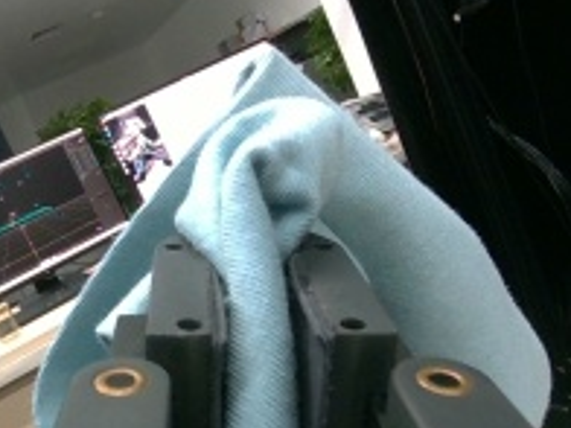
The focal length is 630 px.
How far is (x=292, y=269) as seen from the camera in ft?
0.32

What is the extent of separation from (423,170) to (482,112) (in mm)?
177

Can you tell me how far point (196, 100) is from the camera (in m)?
2.06

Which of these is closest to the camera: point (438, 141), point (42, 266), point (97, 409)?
point (97, 409)

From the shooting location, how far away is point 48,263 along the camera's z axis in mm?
1849

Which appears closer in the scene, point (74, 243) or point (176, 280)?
point (176, 280)

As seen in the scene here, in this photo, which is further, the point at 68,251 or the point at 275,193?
the point at 68,251

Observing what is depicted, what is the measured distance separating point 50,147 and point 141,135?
289 millimetres

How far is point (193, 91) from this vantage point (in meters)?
2.06

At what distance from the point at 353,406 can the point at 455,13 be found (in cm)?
146.2

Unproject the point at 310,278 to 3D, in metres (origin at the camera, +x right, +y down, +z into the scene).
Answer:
(0.003, 0.009, 0.094)

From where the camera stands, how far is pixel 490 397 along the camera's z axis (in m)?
0.07

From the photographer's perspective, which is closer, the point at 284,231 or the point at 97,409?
the point at 97,409

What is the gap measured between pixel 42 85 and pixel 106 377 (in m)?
6.30

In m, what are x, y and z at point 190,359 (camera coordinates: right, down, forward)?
(-0.012, 0.018, 0.077)

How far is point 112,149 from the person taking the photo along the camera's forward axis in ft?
6.50

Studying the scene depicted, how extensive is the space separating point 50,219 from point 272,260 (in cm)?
191.6

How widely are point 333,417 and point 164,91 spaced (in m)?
2.03

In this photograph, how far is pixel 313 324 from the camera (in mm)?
85

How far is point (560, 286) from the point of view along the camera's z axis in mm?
1618

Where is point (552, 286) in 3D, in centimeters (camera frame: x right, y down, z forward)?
(63.1, 17.7, 161.8)

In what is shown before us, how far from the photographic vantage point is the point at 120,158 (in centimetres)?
198.8

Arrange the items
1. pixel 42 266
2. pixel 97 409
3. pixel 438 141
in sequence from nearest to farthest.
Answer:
pixel 97 409 → pixel 438 141 → pixel 42 266
